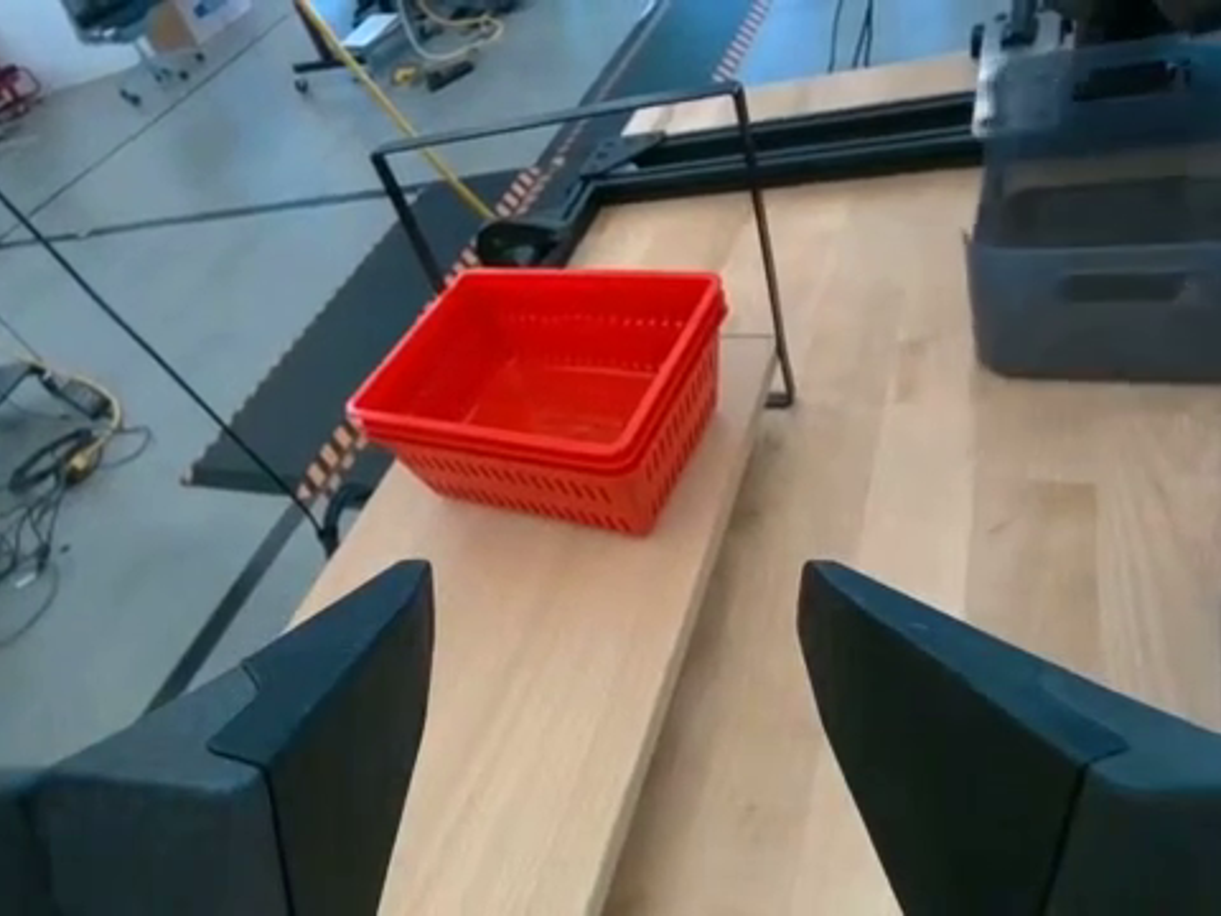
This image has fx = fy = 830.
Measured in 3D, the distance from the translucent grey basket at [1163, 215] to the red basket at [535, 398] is 37.9 cm.
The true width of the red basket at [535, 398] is 17.7 cm.
